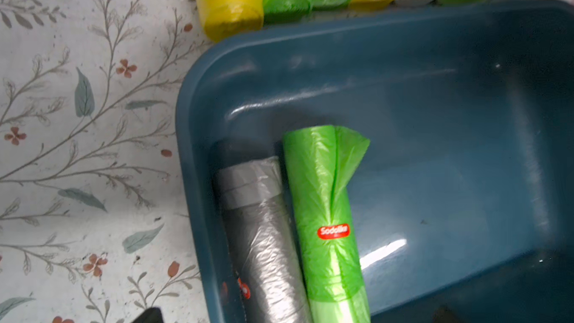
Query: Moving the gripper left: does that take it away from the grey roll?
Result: no
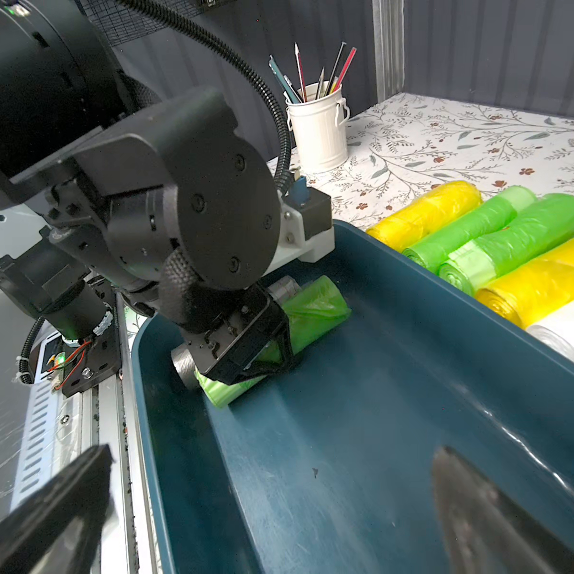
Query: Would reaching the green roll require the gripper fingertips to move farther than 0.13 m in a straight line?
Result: yes
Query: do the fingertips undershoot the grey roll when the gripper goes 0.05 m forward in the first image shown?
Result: yes
